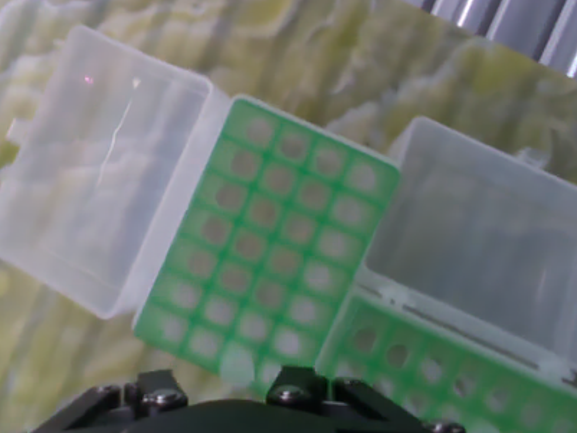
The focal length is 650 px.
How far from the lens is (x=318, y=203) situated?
0.300m

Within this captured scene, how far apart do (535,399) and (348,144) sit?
0.147 meters

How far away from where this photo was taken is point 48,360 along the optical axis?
0.433 metres

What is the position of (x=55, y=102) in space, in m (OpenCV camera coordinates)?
(-0.153, -0.075, 0.417)

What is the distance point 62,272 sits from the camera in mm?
424

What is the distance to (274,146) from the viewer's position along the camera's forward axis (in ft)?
0.969

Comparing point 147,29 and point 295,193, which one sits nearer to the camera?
point 295,193

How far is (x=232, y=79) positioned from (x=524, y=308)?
9.67 inches

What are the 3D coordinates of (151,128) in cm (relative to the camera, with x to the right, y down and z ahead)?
(-9.0, -5.8, 42.2)

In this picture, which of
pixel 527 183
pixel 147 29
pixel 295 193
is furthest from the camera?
pixel 147 29

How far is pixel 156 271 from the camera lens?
301 mm

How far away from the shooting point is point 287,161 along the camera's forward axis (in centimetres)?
29.7

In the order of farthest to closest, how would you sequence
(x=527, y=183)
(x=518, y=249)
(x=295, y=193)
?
1. (x=518, y=249)
2. (x=527, y=183)
3. (x=295, y=193)

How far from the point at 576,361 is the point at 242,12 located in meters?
0.280

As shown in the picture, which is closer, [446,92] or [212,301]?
[212,301]

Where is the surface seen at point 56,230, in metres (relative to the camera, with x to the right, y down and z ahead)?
(-0.154, 0.010, 0.423)

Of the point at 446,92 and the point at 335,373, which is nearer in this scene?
the point at 335,373

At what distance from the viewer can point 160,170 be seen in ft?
1.392

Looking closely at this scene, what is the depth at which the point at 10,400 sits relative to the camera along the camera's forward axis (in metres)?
0.434

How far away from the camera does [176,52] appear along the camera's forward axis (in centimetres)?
42.0

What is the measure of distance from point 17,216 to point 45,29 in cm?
12.4

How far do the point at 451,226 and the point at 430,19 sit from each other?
0.136m

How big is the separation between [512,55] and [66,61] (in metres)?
0.292
